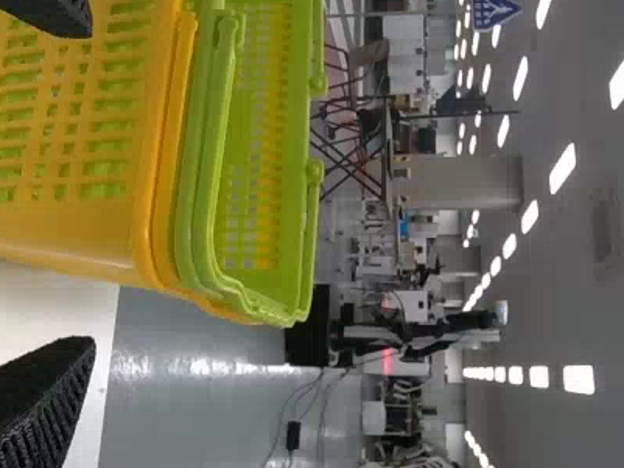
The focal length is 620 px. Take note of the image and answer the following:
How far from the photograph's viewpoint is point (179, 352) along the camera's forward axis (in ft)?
8.70

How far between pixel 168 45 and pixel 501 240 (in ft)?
27.20

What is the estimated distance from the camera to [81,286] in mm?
569

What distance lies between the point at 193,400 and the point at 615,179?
398.5 centimetres

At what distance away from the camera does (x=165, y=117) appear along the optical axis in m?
0.30

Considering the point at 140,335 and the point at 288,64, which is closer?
the point at 288,64

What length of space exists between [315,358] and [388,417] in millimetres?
4041

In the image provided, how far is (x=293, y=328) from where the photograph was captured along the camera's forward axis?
4516 millimetres

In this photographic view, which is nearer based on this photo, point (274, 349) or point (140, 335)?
point (140, 335)

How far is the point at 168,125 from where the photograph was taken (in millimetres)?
301

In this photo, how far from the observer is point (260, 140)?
555 mm

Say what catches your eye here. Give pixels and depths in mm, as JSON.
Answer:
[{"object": "yellow basket", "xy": [19, 126], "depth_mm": 341}]

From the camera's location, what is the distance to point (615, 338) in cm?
509.3

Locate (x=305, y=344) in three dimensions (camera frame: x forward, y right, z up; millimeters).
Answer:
(4497, -43, -789)

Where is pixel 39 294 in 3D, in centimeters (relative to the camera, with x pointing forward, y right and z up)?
(50.5, -21.8, -4.8)

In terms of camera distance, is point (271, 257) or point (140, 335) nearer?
point (271, 257)

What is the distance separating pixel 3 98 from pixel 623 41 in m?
5.37

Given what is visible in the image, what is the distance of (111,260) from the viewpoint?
31.7 centimetres
